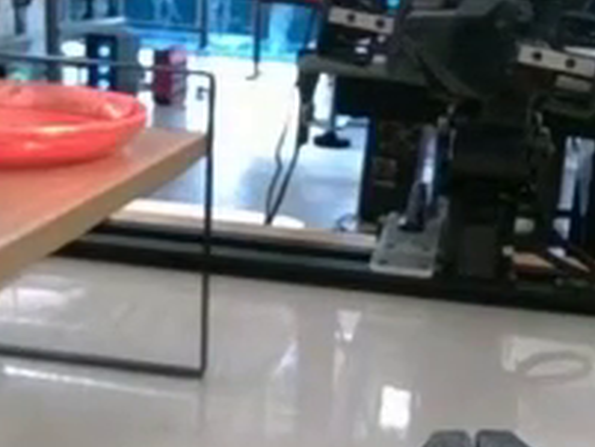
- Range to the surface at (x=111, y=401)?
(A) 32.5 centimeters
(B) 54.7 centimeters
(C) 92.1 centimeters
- B
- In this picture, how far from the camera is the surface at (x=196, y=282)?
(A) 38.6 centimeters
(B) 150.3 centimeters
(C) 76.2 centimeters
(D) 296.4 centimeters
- C
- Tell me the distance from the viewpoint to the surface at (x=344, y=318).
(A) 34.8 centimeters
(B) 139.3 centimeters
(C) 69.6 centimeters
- C
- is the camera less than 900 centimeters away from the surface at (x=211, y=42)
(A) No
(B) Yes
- B
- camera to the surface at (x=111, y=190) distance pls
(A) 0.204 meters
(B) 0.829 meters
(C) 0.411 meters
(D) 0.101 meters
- C
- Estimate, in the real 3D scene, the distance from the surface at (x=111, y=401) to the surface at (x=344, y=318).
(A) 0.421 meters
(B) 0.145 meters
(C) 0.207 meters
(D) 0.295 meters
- C
